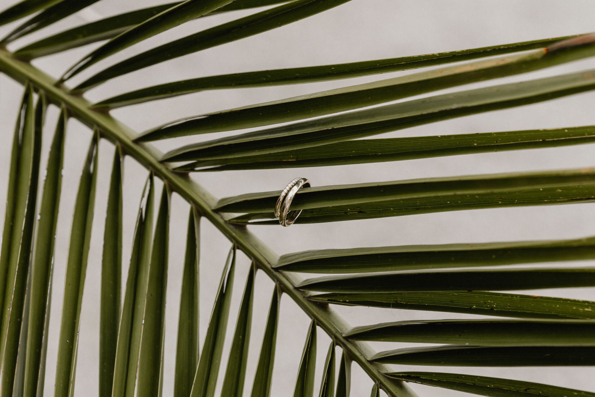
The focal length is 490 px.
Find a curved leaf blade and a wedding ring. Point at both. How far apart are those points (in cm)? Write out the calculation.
Curved leaf blade: pixel (315, 71), depth ≈ 20.1 cm
Wedding ring: pixel (287, 202), depth ≈ 19.4 cm
Difference in the image plane ≈ 5.5 cm
Depth difference = 20.1 - 19.4 = 0.7 cm
Total distance = sqrt(difference in the image plane^2 + depth difference^2) = sqrt(5.5^2 + 0.7^2) = 5.5 cm
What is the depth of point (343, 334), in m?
0.214
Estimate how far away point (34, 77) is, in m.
0.260
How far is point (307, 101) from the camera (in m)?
0.186
